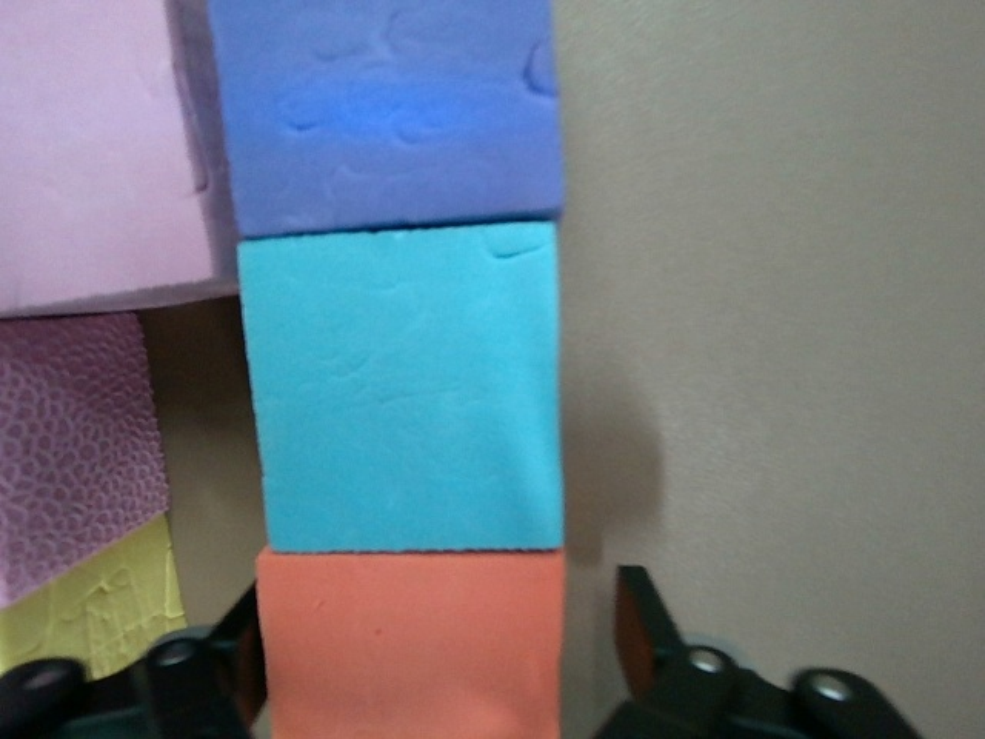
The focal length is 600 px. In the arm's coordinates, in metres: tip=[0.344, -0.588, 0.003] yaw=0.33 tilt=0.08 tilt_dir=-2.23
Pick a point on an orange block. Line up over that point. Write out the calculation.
Orange block: pixel (388, 645)
Spot straight below the gripper: (459, 601)
Offset right in the image ≈ -0.008 m
Offset up in the image ≈ 0.016 m (measured parallel to the ground, though from here the point appears below the landing spot)
Image right, in the arm's axes = (cos(yaw), sin(yaw)) = (cos(0.33), sin(0.33)) = (0.946, 0.324)
Image up, in the arm's axes = (-sin(yaw), cos(yaw)) = (-0.324, 0.946)
Move = offset right × image right + offset up × image up = -0.008 × (0.946, 0.324) + 0.016 × (-0.324, 0.946) = (-0.013, 0.013) m
New position = tip + move = (0.344, -0.588) + (-0.013, 0.013) = (0.331, -0.575) m
Length of the move = √((-0.013)² + 0.013²) = 0.018 m
Lined up to begin with (within 0.02 m)? 0.018 < 0.02, so yes
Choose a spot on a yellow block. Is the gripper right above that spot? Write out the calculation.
Yellow block: pixel (103, 611)
Spot straight below the gripper: (459, 601)
Offset right in the image ≈ -0.089 m
Offset up in the image ≈ 0.005 m
Image right, in the arm's axes = (cos(yaw), sin(yaw)) = (cos(0.33), sin(0.33)) = (0.946, 0.324)
Image up, in the arm's axes = (-sin(yaw), cos(yaw)) = (-0.324, 0.946)
Move = offset right × image right + offset up × image up = -0.089 × (0.946, 0.324) + 0.005 × (-0.324, 0.946) = (-0.086, -0.024) m
New position = tip + move = (0.344, -0.588) + (-0.086, -0.024) = (0.258, -0.612) m
Length of the move = √((-0.086)² + (-0.024)²) = 0.089 m
Lined up (within 0.02 m)? 0.089 ≥ 0.02, so no
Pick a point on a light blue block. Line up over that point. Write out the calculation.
Light blue block: pixel (402, 347)
Spot straight below the gripper: (459, 601)
Offset right in the image ≈ -0.003 m
Offset up in the image ≈ 0.075 m
Image right, in the arm's axes = (cos(yaw), sin(yaw)) = (cos(0.33), sin(0.33)) = (0.946, 0.324)
Image up, in the arm's axes = (-sin(yaw), cos(yaw)) = (-0.324, 0.946)
Move = offset right × image right + offset up × image up = -0.003 × (0.946, 0.324) + 0.075 × (-0.324, 0.946) = (-0.027, 0.070) m
New position = tip + move = (0.344, -0.588) + (-0.027, 0.070) = (0.317, -0.518) m
Length of the move = √((-0.027)² + 0.070²) = 0.075 m
Lined up to begin with (within 0.02 m)? 0.075 ≥ 0.02, so no
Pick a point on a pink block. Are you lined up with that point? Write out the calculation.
Pink block: pixel (83, 481)
Spot straight below the gripper: (459, 601)
Offset right in the image ≈ -0.089 m
Offset up in the image ≈ 0.041 m
Image right, in the arm's axes = (cos(yaw), sin(yaw)) = (cos(0.33), sin(0.33)) = (0.946, 0.324)
Image up, in the arm's axes = (-sin(yaw), cos(yaw)) = (-0.324, 0.946)
Move = offset right × image right + offset up × image up = -0.089 × (0.946, 0.324) + 0.041 × (-0.324, 0.946) = (-0.097, 0.010) m
New position = tip + move = (0.344, -0.588) + (-0.097, 0.010) = (0.247, -0.578) m
Length of the move = √((-0.097)² + 0.010²) = 0.098 m
Lined up (within 0.02 m)? 0.098 ≥ 0.02, so no
